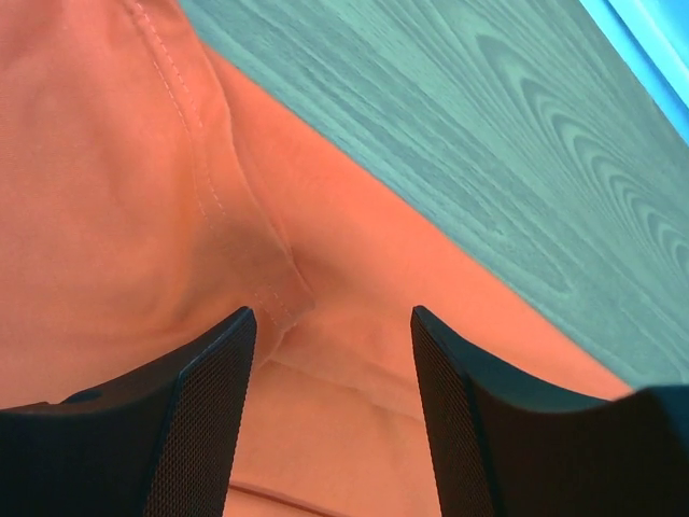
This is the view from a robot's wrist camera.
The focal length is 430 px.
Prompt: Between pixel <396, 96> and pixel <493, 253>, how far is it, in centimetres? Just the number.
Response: 10.3

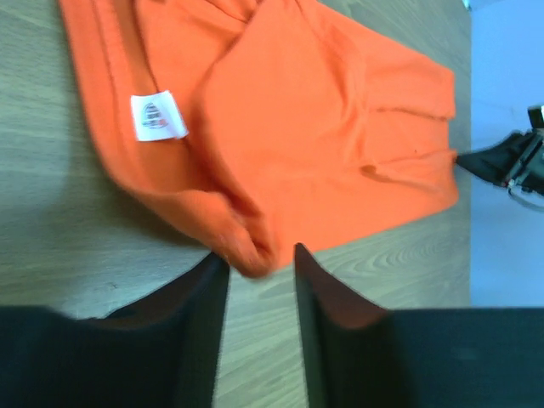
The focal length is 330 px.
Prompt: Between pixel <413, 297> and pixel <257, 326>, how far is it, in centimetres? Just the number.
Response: 32.9

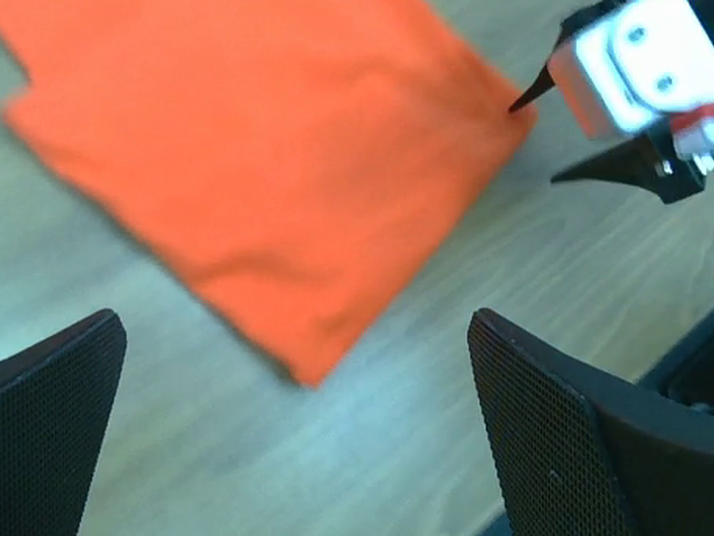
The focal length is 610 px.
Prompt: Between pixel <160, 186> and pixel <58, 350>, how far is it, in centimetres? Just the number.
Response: 22.4

